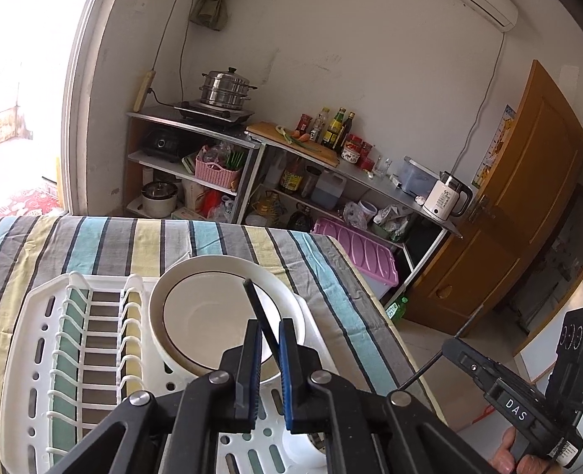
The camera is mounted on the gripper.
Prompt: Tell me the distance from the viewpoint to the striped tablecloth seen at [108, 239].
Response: 0.33 m

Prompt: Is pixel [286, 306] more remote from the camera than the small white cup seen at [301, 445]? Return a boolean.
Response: true

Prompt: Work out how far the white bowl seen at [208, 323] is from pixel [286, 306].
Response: 0.08 m

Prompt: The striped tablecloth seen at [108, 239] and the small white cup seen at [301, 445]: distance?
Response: 0.39 m

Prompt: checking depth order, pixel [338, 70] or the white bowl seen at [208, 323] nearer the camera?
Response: the white bowl seen at [208, 323]

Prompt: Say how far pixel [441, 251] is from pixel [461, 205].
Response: 0.32 m

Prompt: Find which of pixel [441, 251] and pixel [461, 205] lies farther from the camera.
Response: pixel [441, 251]

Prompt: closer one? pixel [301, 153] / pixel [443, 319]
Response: pixel [301, 153]

